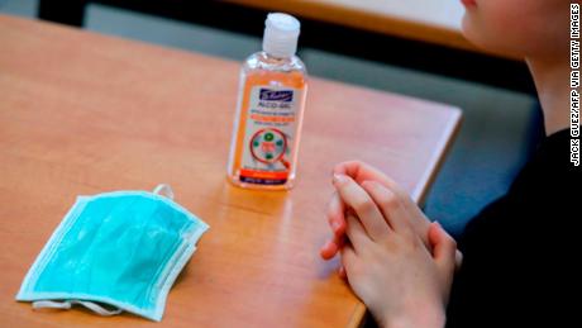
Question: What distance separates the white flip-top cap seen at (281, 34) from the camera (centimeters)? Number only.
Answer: 107.0

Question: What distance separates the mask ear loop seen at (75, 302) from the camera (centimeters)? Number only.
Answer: 93.3

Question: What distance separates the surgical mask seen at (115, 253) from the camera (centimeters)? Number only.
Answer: 96.2

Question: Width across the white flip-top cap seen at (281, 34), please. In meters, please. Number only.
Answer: 0.023

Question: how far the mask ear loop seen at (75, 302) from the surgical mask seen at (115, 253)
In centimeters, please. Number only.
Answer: 4.6

